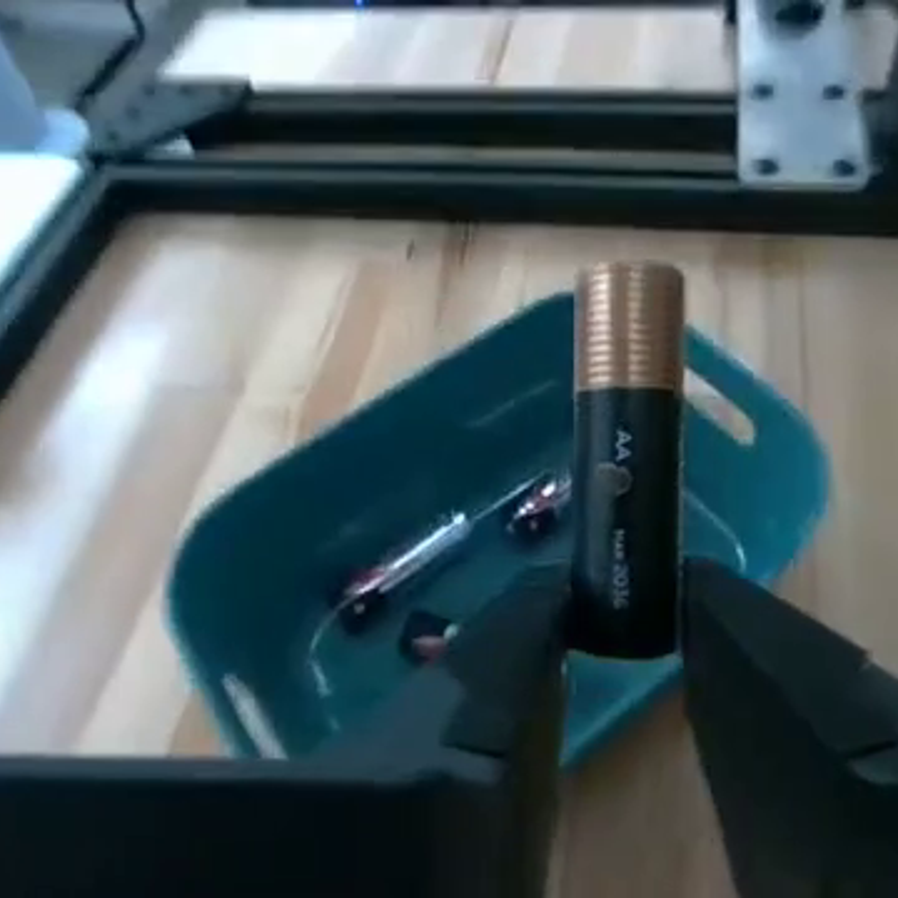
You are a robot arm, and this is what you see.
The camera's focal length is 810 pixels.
<question>Should you shift left or right to be lined up with the teal bin at <278, 587>?</question>
<answer>left</answer>
<question>How far off is the black battery at <627, 475> from the hand's fingertips (inches)?</question>
<answer>0.7 inches</answer>
<question>From the tips of the fingers, how far forward along the approach axis is the teal bin at <278, 587> (inches)?</question>
<answer>4.1 inches</answer>
